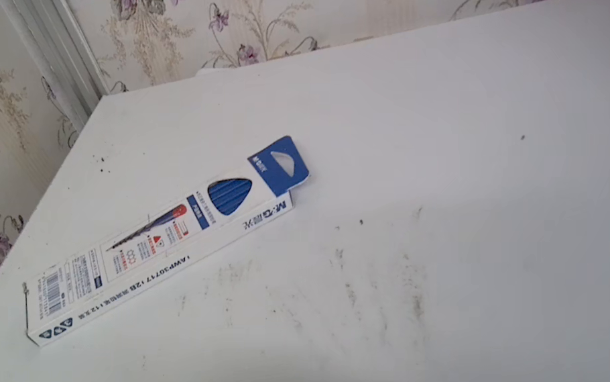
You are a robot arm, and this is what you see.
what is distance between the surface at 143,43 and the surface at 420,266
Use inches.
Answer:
Roughly 14.4 inches
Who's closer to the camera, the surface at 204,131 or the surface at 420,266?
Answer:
The surface at 420,266
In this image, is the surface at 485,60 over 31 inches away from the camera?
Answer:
No
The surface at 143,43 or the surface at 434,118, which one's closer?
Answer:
The surface at 434,118
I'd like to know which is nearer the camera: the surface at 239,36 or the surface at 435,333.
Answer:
The surface at 435,333
